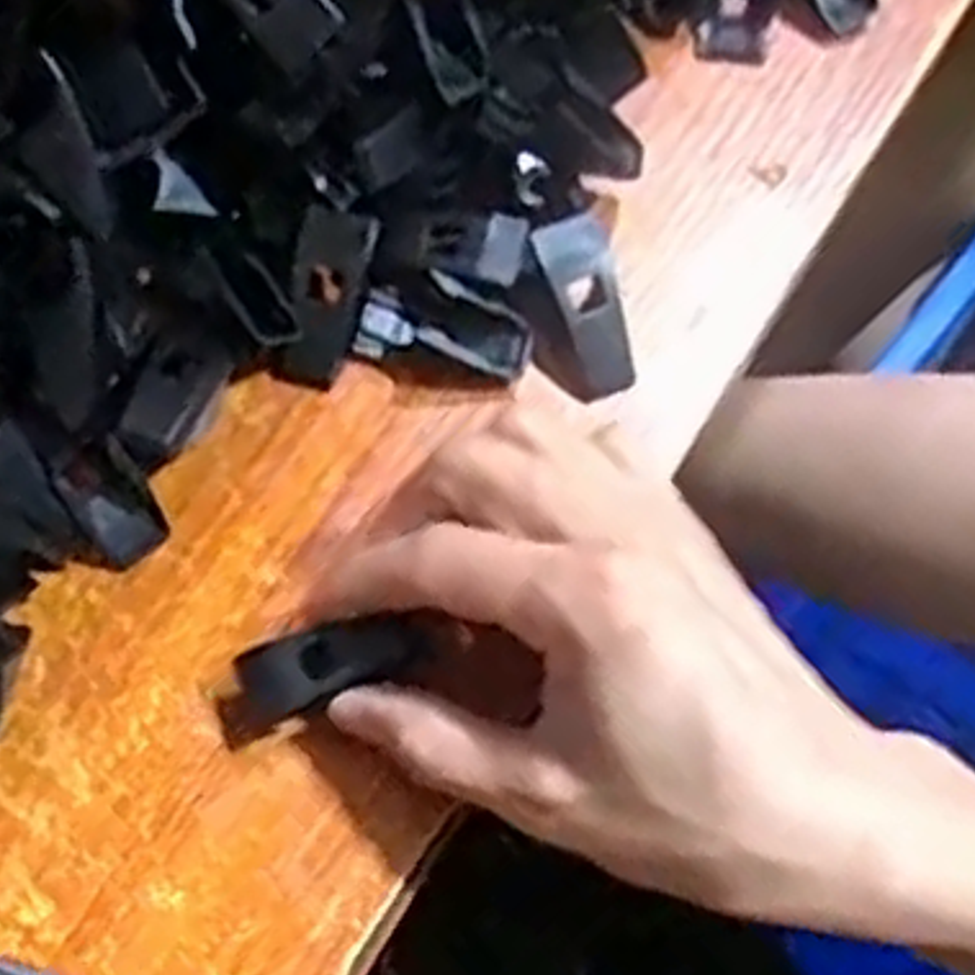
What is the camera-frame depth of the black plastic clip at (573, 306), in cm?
36.8
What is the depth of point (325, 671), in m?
0.335
